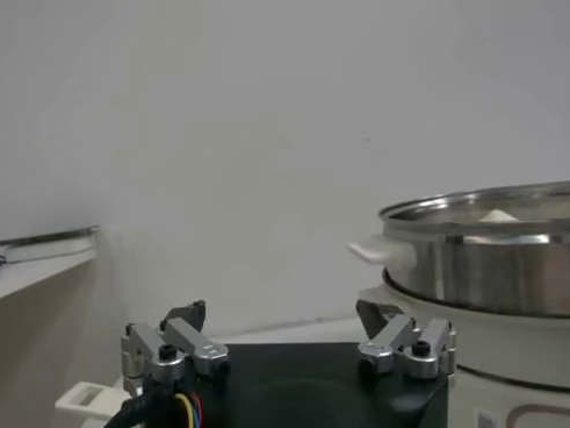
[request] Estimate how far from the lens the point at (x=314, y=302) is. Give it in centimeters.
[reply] 72.7 centimeters
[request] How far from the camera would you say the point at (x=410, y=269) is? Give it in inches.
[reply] 13.5 inches
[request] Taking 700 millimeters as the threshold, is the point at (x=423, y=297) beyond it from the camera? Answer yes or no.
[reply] no
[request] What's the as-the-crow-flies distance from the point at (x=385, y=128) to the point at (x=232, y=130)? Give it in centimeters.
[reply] 27.6 centimeters
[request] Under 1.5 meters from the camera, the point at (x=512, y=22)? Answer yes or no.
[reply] yes
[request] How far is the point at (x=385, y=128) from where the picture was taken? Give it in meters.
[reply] 0.698 meters
